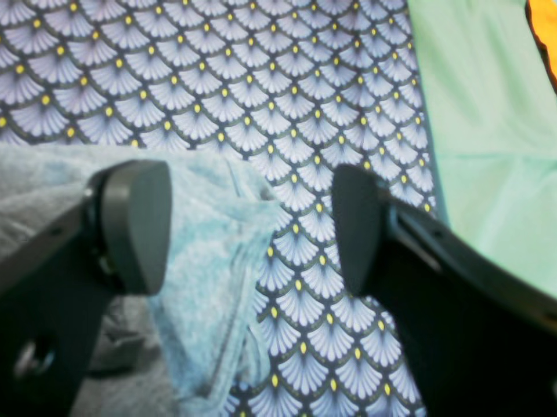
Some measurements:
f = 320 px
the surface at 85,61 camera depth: 20.8 cm
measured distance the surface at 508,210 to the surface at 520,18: 31.1 cm
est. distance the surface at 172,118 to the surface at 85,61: 7.0 cm
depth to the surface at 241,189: 20.3 cm
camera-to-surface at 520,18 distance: 45.6 cm
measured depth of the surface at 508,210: 32.1 cm
